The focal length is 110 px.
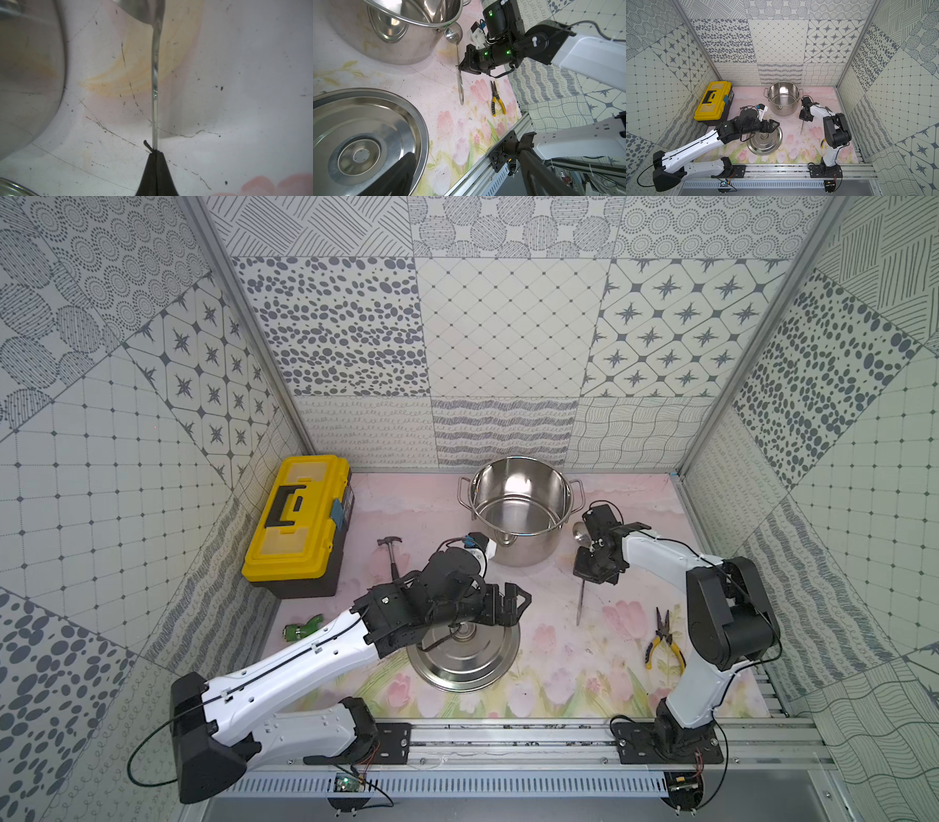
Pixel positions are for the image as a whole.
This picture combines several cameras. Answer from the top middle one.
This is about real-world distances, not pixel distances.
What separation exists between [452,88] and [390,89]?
0.599 ft

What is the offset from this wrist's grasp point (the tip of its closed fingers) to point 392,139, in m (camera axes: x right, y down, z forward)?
(-0.172, 0.044, 0.156)

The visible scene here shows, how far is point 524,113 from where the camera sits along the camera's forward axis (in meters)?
0.67

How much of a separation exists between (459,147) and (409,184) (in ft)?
0.95

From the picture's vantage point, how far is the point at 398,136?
26.0cm

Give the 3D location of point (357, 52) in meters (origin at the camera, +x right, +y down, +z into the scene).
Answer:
(-0.260, -0.093, 0.258)

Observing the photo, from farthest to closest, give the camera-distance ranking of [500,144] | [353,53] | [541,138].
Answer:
[500,144] → [541,138] → [353,53]

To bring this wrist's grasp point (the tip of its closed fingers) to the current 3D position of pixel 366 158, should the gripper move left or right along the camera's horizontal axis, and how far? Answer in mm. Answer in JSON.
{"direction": "left", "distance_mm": 195}

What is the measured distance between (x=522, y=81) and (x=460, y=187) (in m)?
0.59

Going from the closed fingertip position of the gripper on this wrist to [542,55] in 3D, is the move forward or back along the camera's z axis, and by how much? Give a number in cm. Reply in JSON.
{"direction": "forward", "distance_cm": 12.0}

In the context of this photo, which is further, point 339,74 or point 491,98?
point 491,98

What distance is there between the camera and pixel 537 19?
539 mm

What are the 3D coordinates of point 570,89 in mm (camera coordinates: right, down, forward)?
(480, -27, 513)

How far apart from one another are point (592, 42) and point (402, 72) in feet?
1.34

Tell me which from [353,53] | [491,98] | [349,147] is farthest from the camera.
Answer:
[491,98]

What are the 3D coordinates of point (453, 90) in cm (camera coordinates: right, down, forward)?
(-5.0, -1.7, 39.6)

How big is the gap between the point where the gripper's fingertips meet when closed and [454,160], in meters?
0.28

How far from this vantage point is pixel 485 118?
457 mm

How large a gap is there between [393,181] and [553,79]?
69.0cm

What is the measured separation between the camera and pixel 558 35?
189mm

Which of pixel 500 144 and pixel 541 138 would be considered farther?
pixel 500 144

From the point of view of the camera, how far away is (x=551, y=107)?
587mm

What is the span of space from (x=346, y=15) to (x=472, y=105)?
37.1 centimetres

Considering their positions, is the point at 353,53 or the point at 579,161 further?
the point at 579,161

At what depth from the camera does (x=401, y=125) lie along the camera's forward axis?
27.2 cm

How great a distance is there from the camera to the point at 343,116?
21.6cm

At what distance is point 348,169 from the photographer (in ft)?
0.63
